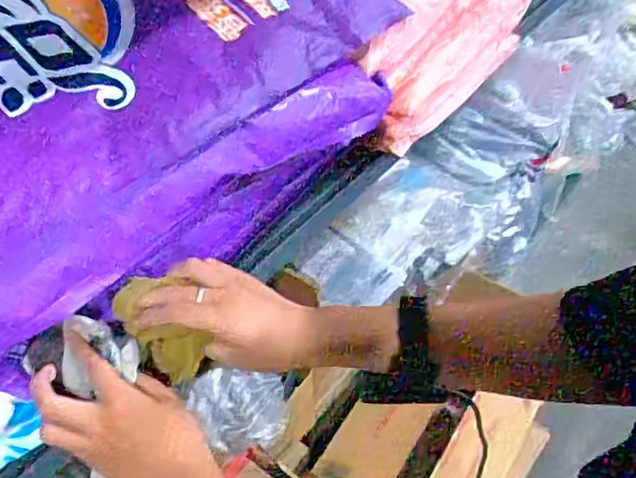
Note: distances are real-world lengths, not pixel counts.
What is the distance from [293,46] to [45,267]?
0.930ft

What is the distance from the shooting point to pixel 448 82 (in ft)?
2.409

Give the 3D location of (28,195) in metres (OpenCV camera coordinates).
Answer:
(-0.190, -0.029, 0.384)

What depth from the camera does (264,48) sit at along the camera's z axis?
522 millimetres

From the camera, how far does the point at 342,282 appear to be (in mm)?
836

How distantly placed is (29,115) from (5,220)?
0.082 meters

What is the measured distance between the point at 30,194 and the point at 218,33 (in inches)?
8.52

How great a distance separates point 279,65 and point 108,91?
152 mm

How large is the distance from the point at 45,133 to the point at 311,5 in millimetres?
272

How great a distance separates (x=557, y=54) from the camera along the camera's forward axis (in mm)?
1036

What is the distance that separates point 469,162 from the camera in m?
1.056

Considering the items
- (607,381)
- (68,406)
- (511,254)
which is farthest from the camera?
(511,254)

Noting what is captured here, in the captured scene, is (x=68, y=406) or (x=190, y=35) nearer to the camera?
(x=68, y=406)

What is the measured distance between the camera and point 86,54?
0.458 metres

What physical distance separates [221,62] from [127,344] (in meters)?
0.238

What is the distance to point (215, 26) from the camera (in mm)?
512

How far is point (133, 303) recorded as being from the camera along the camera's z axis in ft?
1.463

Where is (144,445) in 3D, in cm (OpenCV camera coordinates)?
(-12.2, 14.5, 41.3)

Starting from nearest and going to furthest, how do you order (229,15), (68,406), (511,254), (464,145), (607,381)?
(68,406) < (607,381) < (229,15) < (464,145) < (511,254)

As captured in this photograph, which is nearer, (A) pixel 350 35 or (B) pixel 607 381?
(B) pixel 607 381

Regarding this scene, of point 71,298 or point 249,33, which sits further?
point 249,33

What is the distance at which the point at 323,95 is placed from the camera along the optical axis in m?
0.547

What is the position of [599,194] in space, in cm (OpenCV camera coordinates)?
(81.5, -12.9, 183.5)
